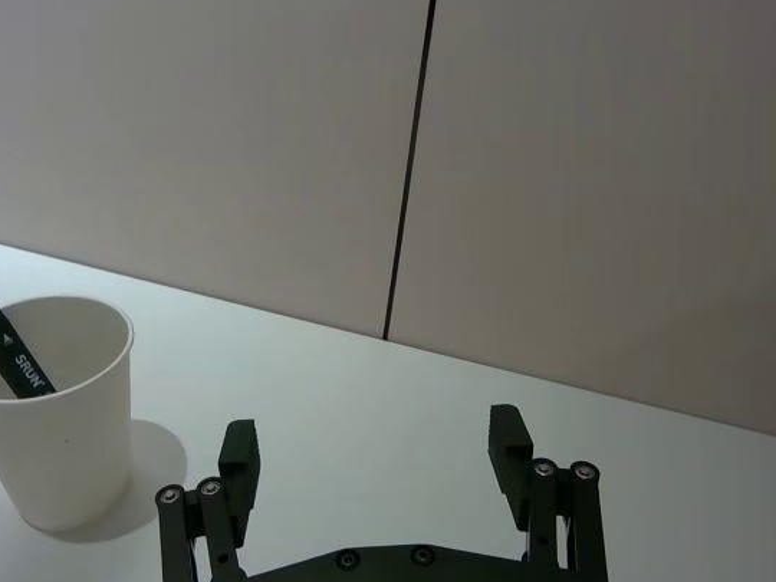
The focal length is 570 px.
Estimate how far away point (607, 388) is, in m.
0.46
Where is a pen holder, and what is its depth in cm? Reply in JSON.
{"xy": [58, 449], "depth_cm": 27.4}
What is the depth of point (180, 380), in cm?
44.0
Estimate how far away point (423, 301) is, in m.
0.47
